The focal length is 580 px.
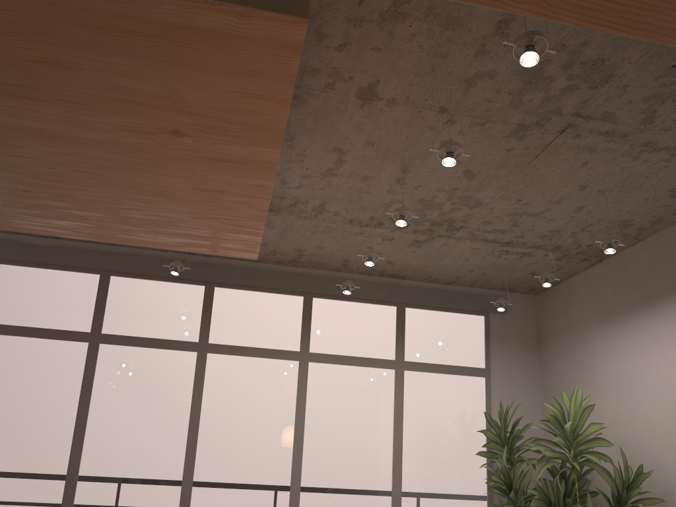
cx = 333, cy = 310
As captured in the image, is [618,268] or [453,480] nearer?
[618,268]

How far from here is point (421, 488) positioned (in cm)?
587

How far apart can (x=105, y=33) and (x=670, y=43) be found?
1.86m

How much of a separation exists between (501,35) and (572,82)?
56 centimetres

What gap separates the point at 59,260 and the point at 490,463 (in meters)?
4.80

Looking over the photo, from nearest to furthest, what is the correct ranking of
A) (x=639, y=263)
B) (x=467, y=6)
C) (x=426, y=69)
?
(x=467, y=6), (x=426, y=69), (x=639, y=263)

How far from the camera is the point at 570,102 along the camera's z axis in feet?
10.7

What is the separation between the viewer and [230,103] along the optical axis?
84.4 inches

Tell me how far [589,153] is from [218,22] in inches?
112

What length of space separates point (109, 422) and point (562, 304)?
185 inches

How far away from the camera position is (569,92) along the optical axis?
10.4ft

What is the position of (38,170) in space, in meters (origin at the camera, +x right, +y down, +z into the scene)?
(-1.38, -0.65, 2.73)

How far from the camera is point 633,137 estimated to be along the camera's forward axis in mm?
3564

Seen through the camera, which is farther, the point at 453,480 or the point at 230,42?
the point at 453,480

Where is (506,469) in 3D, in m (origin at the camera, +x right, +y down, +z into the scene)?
(1.53, 1.41, 5.15)

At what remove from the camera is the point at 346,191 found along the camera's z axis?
14.6ft

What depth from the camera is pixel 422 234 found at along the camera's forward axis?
203 inches

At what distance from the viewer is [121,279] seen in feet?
19.0

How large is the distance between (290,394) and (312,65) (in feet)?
11.5

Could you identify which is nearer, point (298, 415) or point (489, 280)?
point (298, 415)

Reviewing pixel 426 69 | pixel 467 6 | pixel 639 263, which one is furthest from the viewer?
pixel 639 263

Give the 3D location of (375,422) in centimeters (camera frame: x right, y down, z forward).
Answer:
(42, 114, 595)

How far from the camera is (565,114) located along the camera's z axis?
3377 mm
